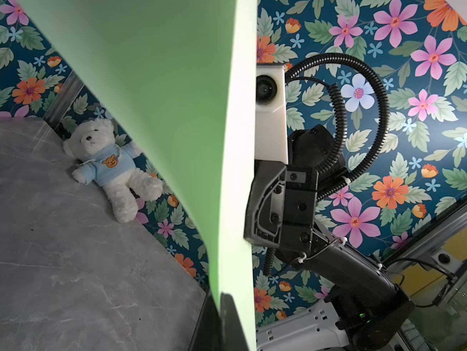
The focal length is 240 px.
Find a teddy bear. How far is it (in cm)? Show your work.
Position in the image: (106, 165)
Opposite edges: (74, 131), (146, 201)
Size in pixels = √((146 - 74)² + (201 - 131)²) = 100 px
True size ≈ 28.7 cm
Depth = focal length · true size / size in pixels = 240 · 28.7 / 100 = 68.9 cm
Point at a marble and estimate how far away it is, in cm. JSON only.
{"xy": [34, 291], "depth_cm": 42.9}
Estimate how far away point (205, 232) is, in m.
0.076
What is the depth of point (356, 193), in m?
0.672
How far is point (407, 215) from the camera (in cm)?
66.1
